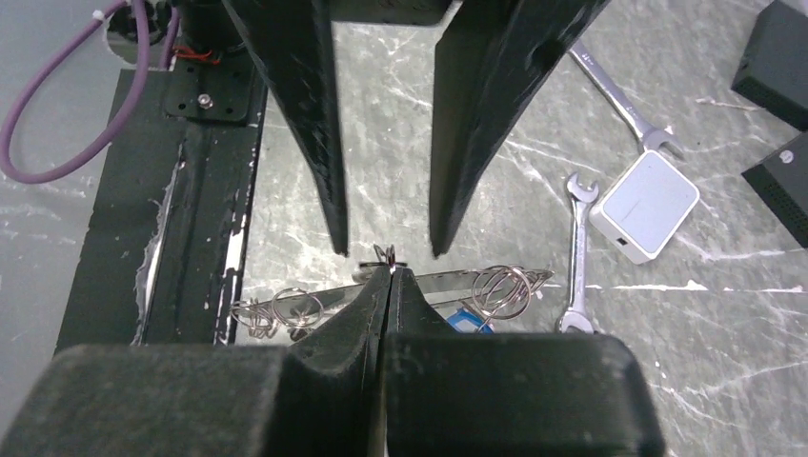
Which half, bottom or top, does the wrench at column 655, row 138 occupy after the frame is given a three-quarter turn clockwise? top
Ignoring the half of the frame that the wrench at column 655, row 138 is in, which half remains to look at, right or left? left
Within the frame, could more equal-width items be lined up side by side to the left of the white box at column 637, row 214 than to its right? yes
